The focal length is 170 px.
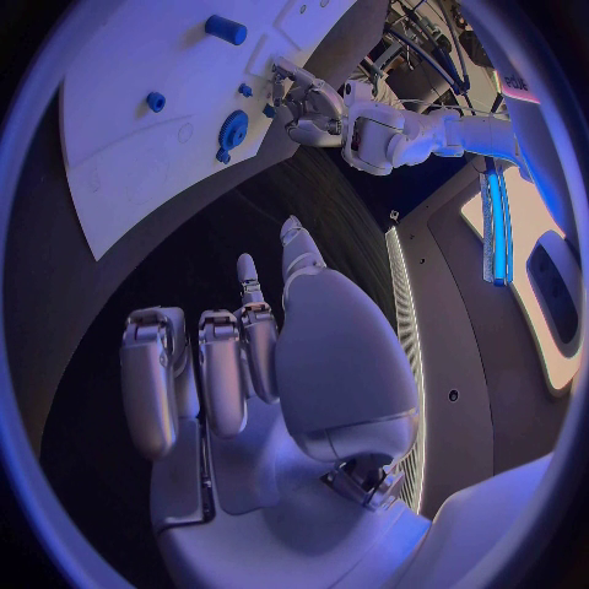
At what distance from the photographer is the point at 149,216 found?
0.189 meters

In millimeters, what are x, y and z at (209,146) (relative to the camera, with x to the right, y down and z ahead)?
(-126, -186, 202)

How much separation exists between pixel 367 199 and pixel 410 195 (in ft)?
2.731

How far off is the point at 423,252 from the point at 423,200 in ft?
4.067

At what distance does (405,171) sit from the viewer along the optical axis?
84.90 inches

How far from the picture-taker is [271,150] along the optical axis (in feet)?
1.514

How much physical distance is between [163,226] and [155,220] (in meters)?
0.033

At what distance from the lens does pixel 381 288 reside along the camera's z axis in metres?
1.698

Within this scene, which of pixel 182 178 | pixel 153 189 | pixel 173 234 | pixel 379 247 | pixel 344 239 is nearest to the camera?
pixel 153 189

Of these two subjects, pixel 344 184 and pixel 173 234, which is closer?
pixel 173 234

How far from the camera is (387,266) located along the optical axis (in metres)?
2.130

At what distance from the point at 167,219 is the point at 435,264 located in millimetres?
2324

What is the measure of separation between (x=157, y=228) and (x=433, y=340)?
1835 millimetres

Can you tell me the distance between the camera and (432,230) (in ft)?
5.793

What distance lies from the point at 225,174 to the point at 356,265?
1379 millimetres

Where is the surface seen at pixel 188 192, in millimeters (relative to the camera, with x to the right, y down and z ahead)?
(-188, -153, 251)

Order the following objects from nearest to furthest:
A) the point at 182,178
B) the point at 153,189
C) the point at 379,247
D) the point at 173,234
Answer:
the point at 153,189, the point at 182,178, the point at 173,234, the point at 379,247

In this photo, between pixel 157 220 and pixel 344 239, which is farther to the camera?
pixel 344 239

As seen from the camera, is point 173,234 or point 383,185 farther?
point 383,185

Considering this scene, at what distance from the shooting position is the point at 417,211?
2.262m

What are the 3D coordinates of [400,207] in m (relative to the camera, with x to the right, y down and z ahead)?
(2.040, -1.278, 2.486)

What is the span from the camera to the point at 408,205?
2415 millimetres

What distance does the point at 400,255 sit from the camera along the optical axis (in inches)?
84.15
